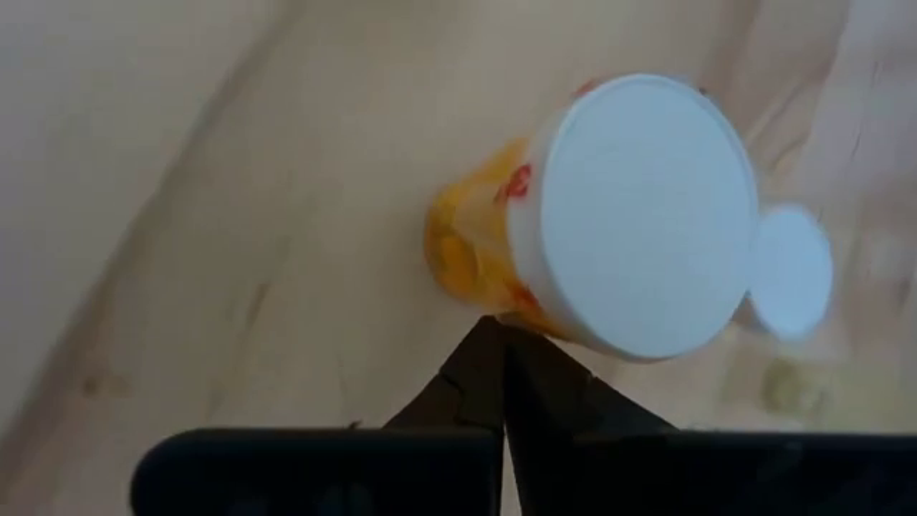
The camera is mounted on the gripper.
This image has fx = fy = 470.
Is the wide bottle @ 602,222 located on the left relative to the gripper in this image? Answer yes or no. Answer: no
